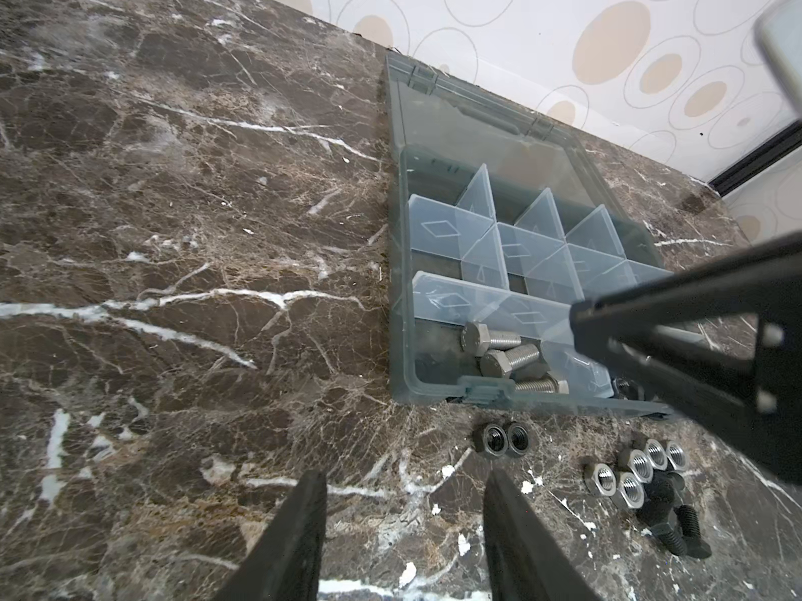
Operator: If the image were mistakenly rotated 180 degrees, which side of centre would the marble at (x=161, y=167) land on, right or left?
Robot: Right.
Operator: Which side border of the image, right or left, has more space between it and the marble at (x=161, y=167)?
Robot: Right.
